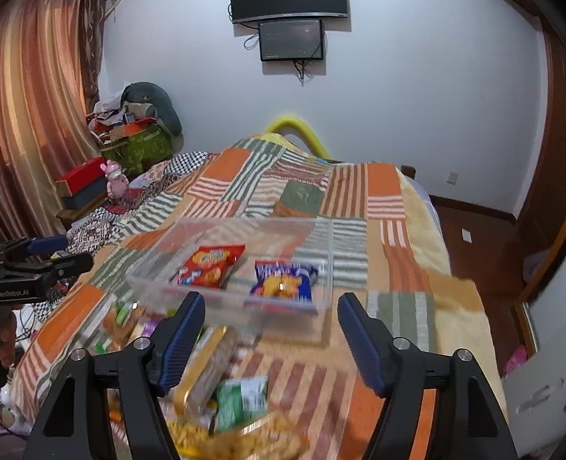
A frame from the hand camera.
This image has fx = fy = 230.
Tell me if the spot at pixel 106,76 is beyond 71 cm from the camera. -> yes
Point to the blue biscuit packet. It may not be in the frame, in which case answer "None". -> 283,283
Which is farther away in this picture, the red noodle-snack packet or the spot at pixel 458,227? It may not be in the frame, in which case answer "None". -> spot at pixel 458,227
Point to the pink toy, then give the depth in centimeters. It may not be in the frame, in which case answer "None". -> 114,176, 90.8 cm
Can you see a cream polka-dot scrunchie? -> no
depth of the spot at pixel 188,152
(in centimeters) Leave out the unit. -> 174.8
